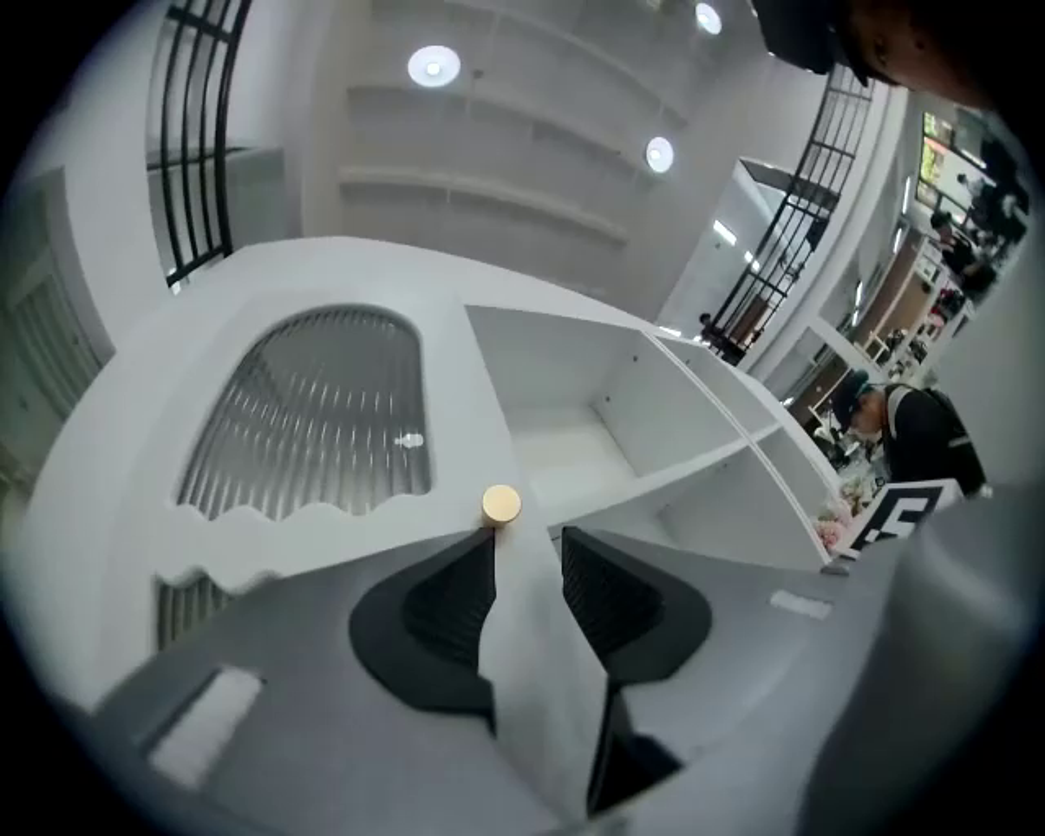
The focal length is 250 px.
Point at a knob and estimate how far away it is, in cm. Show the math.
Position in the image: (500, 505)
Edges: (502, 485), (502, 526)
Size in the image = 526 - 485 = 41 px
Physical size ≈ 2.1 cm
Depth = focal length * physical size / size in the image = 250 * 2.1 / 41 = 12.8 cm
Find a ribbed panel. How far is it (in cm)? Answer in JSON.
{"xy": [319, 415], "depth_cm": 14.3}
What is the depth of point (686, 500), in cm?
40.9
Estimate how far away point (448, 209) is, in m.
3.042
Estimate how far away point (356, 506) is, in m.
0.115
